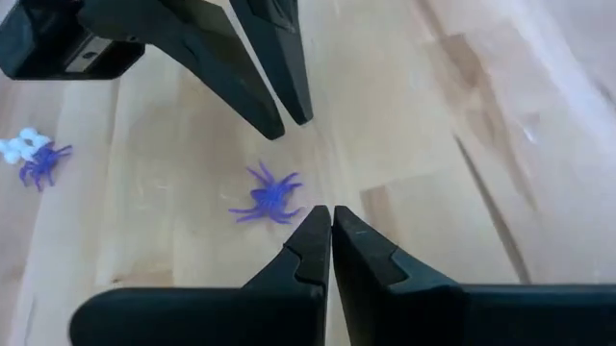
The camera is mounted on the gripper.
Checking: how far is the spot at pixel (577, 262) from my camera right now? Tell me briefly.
The range from the camera to the spot at pixel (577, 262) is 10.0 cm.
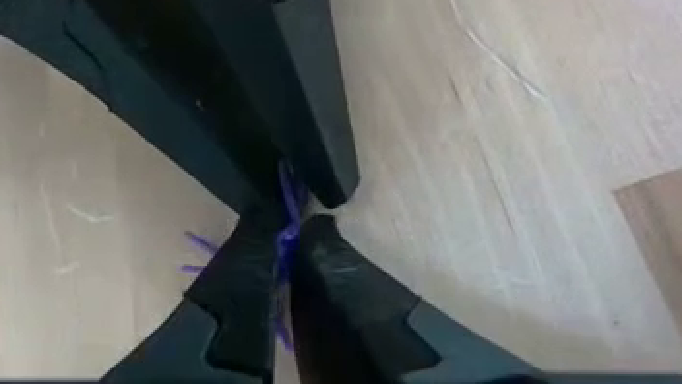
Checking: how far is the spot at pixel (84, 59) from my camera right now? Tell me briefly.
The range from the camera to the spot at pixel (84, 59) is 8.6 cm.
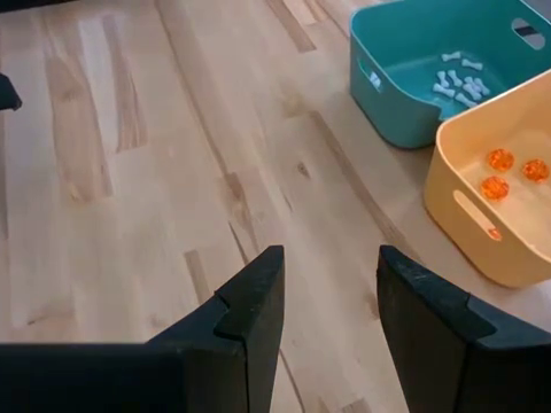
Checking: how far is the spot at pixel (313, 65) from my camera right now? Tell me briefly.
The range from the camera to the spot at pixel (313, 65) is 44.2 cm.
